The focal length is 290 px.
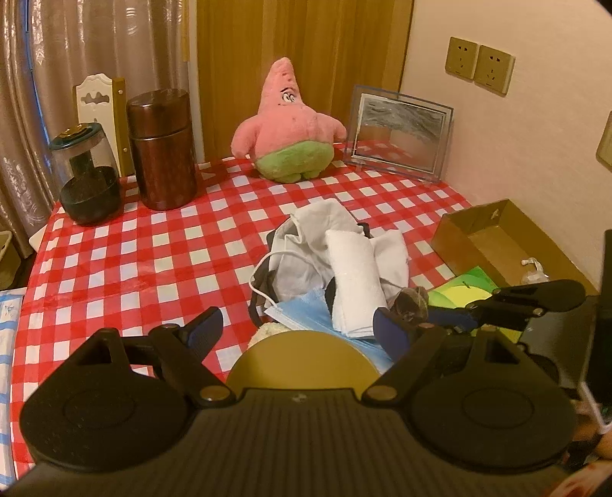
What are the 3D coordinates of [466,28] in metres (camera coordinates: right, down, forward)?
(0.352, -0.451, 0.394)

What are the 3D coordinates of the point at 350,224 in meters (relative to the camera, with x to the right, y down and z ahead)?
(0.057, -0.020, 0.317)

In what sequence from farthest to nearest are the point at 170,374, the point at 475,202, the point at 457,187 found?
1. the point at 457,187
2. the point at 475,202
3. the point at 170,374

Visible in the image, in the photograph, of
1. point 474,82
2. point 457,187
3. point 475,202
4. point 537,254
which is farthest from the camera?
point 457,187

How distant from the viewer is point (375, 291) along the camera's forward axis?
0.853 ft

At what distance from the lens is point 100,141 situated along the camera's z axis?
374 millimetres

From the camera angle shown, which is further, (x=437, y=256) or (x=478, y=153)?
(x=478, y=153)

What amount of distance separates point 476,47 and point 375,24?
9.47 inches

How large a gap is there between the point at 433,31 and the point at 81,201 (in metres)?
0.81

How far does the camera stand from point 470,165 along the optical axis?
1.717 feet

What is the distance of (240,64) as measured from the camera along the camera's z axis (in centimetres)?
47.9

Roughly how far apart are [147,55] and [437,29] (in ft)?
3.80

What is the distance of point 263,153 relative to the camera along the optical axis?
1.591 feet

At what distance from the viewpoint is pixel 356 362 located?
15.7 cm

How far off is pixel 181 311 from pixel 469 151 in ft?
2.02

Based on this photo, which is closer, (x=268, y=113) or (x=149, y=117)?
(x=149, y=117)

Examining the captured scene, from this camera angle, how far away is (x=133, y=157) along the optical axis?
1.318 feet

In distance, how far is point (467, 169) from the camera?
536mm

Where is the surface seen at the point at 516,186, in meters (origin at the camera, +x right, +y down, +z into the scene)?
(0.419, -0.108, 0.426)

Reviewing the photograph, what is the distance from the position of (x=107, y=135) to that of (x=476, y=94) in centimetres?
110.8

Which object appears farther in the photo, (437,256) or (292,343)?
(437,256)

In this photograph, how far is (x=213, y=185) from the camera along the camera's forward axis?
0.52m

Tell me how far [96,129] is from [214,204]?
0.830 feet
